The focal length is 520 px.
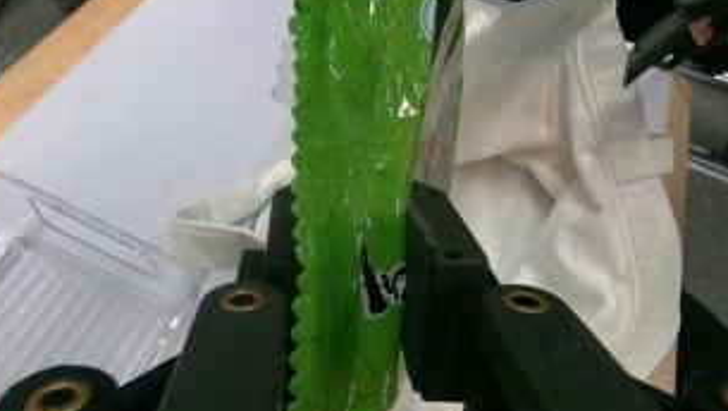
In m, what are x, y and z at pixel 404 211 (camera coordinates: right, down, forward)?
(0.008, 0.001, 0.103)

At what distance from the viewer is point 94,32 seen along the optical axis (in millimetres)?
480

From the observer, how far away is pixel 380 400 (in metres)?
0.104

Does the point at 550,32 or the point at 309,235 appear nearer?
the point at 309,235

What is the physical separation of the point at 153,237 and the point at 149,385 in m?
0.308

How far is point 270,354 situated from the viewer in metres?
0.065

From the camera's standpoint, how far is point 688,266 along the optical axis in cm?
125.9

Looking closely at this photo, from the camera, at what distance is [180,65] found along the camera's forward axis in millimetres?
451

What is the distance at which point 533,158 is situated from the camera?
419 mm

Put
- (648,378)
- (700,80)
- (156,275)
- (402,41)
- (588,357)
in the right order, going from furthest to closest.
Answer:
(700,80), (648,378), (156,275), (402,41), (588,357)

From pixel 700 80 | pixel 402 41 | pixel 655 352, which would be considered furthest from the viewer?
pixel 700 80

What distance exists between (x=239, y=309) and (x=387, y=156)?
42 millimetres

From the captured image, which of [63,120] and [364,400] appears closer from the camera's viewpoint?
[364,400]

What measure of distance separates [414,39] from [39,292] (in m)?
0.320

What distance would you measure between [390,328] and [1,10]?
5.517 feet

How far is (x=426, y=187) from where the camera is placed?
116mm

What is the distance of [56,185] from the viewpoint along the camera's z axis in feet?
1.190

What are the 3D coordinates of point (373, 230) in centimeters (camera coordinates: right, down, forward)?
(0.2, 0.5, 9.9)

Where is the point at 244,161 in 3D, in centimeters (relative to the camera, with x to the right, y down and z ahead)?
(-9.5, -3.5, 40.6)

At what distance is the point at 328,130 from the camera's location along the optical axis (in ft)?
0.282

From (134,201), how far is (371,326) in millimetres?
318

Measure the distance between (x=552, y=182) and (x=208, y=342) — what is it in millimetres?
380
